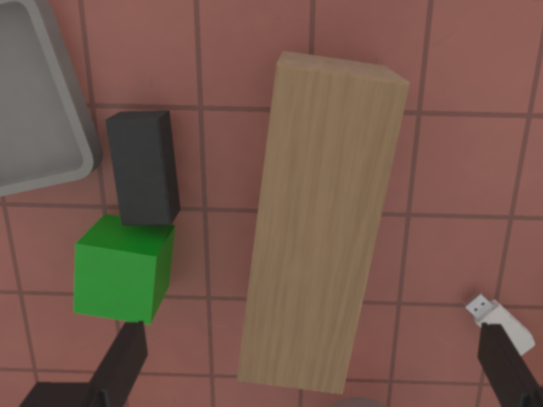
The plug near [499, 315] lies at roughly 29.5 cm from the camera.
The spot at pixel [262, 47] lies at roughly 26.0 cm from the camera.
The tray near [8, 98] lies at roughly 27.4 cm from the camera.
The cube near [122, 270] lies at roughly 26.3 cm from the camera.
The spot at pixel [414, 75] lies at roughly 26.1 cm from the camera.
